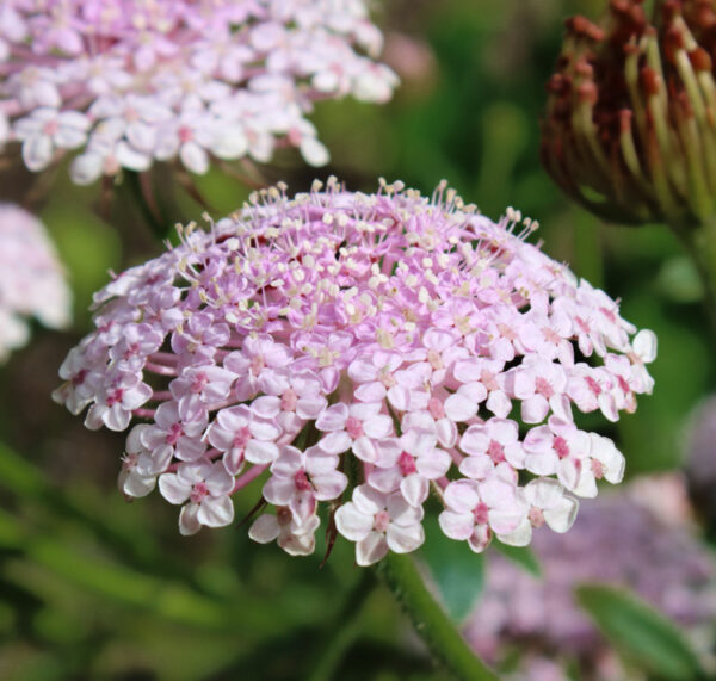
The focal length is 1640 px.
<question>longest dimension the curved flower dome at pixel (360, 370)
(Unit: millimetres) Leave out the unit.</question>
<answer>47</answer>
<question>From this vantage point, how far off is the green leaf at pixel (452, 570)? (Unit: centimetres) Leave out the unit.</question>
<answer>15.5</answer>
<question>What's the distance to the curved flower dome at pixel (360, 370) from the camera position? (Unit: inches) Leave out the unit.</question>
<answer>5.1</answer>
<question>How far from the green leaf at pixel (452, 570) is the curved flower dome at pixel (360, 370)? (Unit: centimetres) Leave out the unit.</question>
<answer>3.3</answer>
